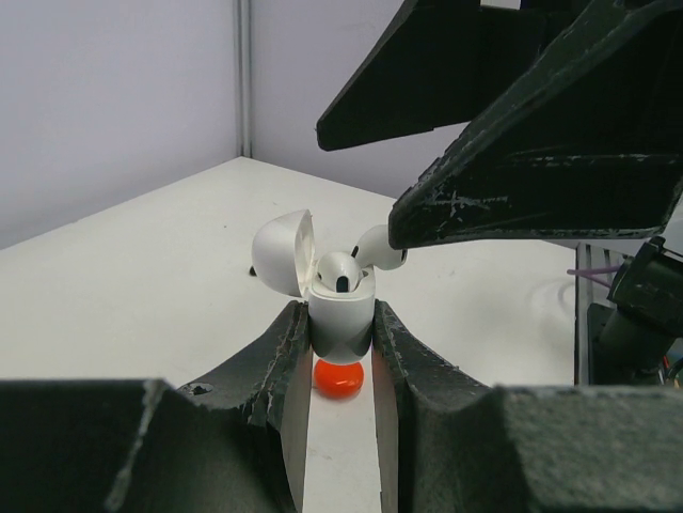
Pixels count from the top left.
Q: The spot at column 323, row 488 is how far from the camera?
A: The depth is 32.2 centimeters.
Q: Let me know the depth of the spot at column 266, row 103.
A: It's 90.5 centimeters away.
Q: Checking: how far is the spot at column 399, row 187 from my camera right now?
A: Depth: 84.5 centimeters.
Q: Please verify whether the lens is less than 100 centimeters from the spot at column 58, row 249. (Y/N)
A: Y
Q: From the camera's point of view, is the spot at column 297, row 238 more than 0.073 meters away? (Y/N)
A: Y
